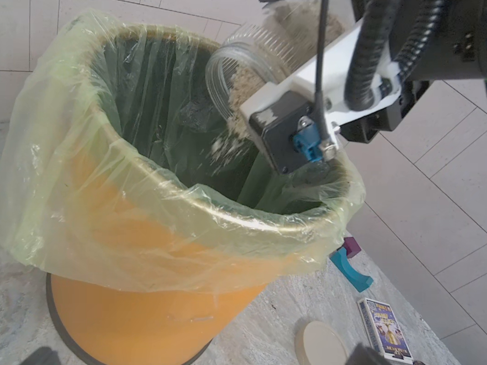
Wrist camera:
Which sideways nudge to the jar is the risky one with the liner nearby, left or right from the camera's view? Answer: left
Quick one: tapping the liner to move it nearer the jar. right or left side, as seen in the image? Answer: left
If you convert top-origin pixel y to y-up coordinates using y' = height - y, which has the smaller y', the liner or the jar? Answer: the liner
